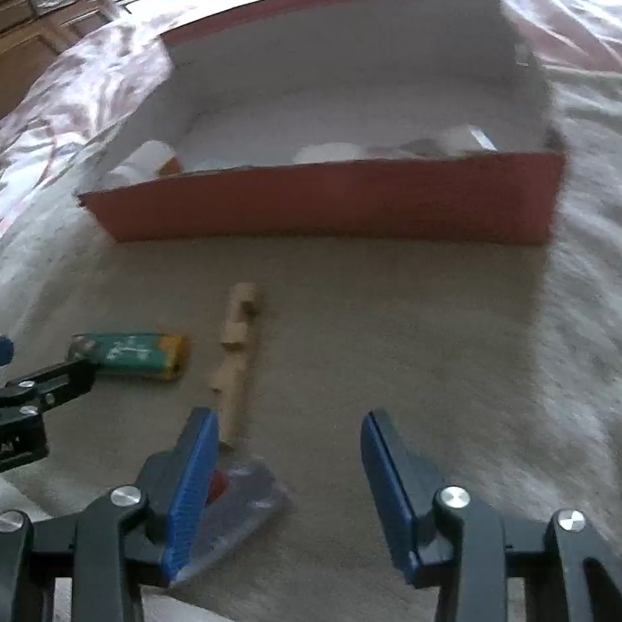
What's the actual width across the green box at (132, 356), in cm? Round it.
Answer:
Approximately 2 centimetres
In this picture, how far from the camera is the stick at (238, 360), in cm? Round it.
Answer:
Approximately 18 centimetres
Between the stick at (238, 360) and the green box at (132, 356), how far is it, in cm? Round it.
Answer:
Approximately 6 centimetres
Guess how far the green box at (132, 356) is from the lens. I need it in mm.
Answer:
Approximately 189 millimetres
